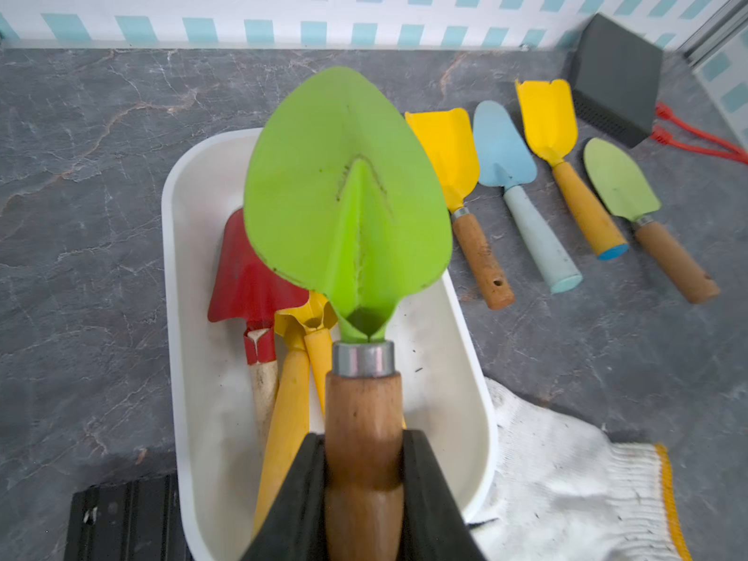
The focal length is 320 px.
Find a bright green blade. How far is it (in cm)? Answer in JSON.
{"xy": [621, 185], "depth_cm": 35.0}
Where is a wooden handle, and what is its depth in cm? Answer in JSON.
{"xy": [693, 281], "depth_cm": 28.8}
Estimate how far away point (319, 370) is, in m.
0.203
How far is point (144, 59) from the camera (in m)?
0.296
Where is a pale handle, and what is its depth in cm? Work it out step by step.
Position in the image: (558, 269)
Edges: (512, 187), (569, 289)
Size in pixels = sqrt((569 - 512)^2 + (289 - 187)^2) = 117 px
Physical size ≈ 10.4 cm
Depth = focal length * physical size / size in pixels = 320 * 10.4 / 117 = 28.4 cm
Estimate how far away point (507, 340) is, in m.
0.267
